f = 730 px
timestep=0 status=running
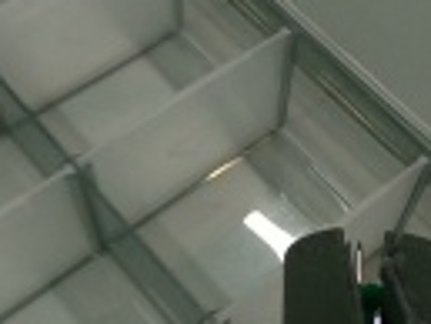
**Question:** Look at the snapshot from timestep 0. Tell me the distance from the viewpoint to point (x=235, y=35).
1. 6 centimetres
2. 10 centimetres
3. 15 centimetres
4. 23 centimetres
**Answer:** 4

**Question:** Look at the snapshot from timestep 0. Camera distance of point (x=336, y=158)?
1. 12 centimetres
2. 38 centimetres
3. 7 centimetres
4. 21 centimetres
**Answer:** 4

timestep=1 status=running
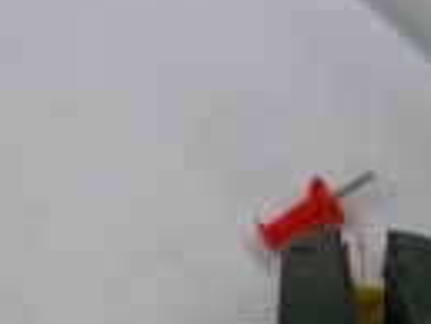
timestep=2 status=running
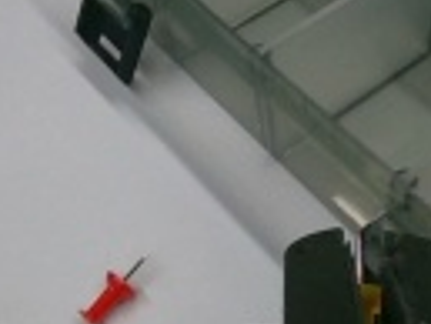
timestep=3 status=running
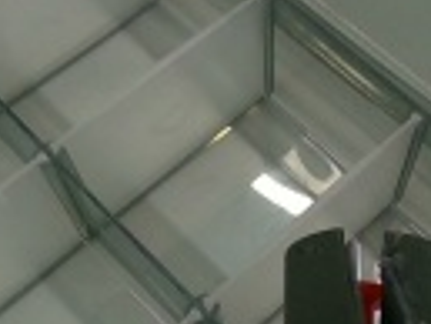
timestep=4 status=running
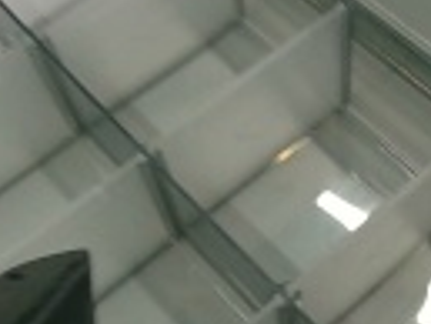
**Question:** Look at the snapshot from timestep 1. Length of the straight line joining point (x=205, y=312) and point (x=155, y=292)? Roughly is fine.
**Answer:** 1 centimetre

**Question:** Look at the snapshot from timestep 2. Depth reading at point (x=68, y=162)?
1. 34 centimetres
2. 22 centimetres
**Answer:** 2

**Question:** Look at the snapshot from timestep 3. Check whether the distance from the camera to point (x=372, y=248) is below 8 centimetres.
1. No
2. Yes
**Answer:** 1

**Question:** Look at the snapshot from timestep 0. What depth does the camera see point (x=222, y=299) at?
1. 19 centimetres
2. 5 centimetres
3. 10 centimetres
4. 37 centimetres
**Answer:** 1

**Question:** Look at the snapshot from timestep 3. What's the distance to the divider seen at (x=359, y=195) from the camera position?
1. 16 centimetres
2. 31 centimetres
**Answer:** 1

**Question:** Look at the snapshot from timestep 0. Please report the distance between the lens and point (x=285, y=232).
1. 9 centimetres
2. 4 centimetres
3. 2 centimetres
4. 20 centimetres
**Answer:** 4

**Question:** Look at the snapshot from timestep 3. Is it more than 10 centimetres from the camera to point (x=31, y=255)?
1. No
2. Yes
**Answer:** 2

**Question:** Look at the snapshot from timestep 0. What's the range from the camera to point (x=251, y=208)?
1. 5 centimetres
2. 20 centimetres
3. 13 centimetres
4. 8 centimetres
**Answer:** 2

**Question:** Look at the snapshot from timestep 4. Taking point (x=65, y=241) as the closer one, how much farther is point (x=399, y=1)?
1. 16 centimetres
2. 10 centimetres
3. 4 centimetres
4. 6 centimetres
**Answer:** 4

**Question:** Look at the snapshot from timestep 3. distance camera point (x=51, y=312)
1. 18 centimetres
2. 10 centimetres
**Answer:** 1

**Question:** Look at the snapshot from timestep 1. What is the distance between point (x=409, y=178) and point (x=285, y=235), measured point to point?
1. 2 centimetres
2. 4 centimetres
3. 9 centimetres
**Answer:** 1

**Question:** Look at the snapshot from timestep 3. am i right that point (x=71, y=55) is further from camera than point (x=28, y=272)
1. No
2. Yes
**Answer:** 2

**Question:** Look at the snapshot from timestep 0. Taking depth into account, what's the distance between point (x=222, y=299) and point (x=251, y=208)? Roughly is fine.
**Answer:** 3 centimetres

